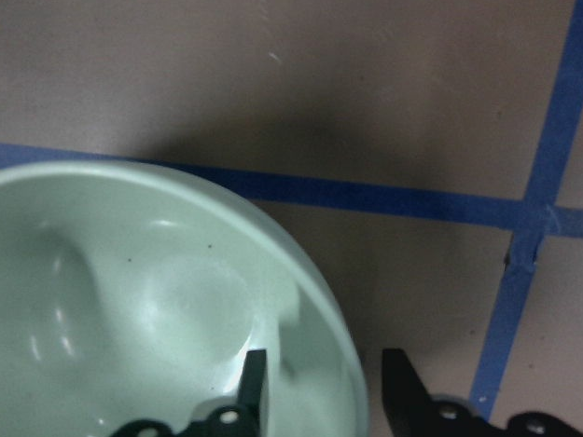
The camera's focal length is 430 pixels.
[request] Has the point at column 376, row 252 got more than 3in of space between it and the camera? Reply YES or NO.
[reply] YES
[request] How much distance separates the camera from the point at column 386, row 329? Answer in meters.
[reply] Roughly 0.161m from the viewpoint.
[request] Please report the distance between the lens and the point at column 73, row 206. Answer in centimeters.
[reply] Estimated at 14.1cm.
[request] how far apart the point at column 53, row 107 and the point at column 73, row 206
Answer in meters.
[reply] Around 0.038m.
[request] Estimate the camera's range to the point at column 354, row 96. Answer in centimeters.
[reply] About 13.7cm.
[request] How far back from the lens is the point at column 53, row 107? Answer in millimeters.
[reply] The camera is 151mm from the point at column 53, row 107.
